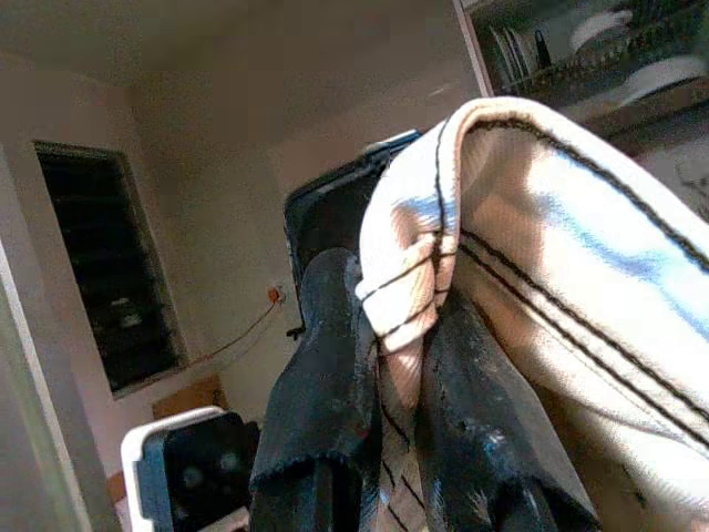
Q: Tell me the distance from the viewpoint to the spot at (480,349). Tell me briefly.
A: Close to 6.6 cm.
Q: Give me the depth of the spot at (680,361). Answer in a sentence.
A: The camera is 7.0 cm from the spot at (680,361).
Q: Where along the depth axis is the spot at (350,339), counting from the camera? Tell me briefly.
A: 6.5 cm.
